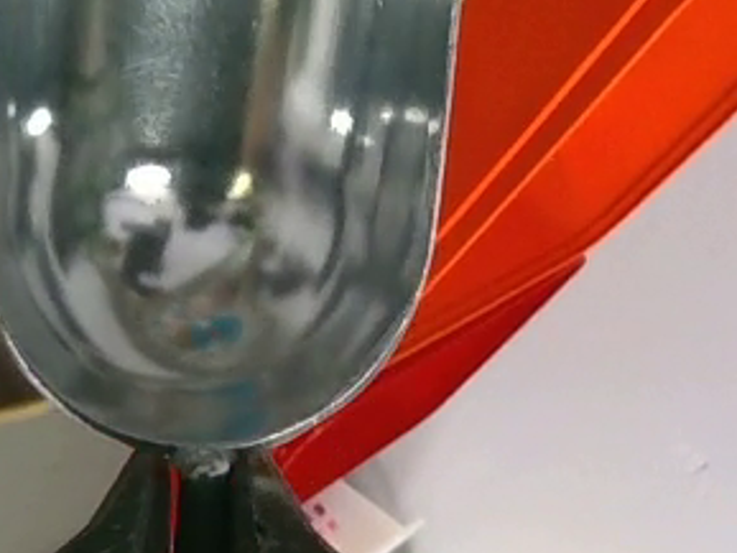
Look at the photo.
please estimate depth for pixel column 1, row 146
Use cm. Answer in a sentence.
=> Along the camera's viewing axis, pixel column 1, row 146 is 11.9 cm out.
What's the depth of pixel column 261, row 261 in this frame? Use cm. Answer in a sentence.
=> Pixel column 261, row 261 is at a depth of 12.7 cm.
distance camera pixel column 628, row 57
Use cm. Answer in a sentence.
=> As far as I can tell, pixel column 628, row 57 is 23.5 cm from the camera.
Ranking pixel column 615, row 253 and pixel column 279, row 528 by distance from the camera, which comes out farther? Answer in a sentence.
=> Comparing pixel column 279, row 528 and pixel column 615, row 253, the more distant object is pixel column 615, row 253.
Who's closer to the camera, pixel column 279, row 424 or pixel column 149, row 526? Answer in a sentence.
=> Comparing how far pixel column 279, row 424 and pixel column 149, row 526 are from the camera, the nearer is pixel column 149, row 526.
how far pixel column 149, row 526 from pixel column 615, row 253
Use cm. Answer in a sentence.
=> In the real scene, pixel column 149, row 526 and pixel column 615, row 253 are separated by 48.8 cm, point to point.
